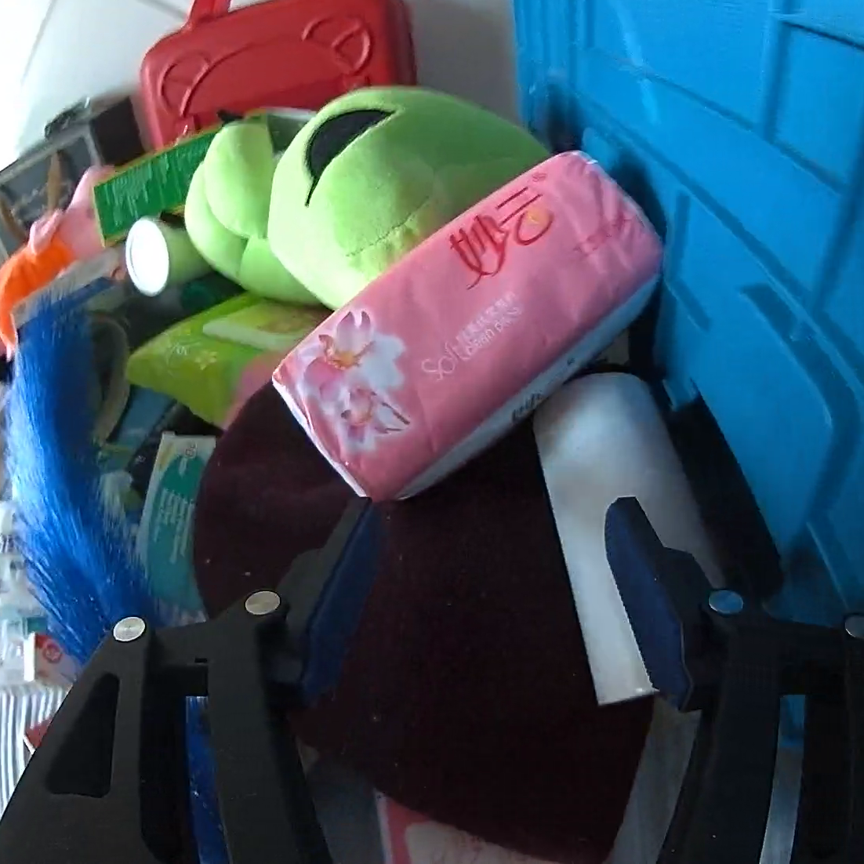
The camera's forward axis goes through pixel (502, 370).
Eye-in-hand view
Report x, y, z in cm for the white roll, relative to the camera, with axes x forward, y left, z up.
Answer: (13.9, -3.3, -2.3)
What is the position of the pink tissue pack expressed in the camera frame? Axes: x forward, y left, z up. Answer in cm.
Answer: (13.0, 0.5, 1.7)
With the camera at the origin and axes x forward, y left, z up, what are the coordinates of the green plush in cm?
Answer: (14.6, 4.3, 6.2)
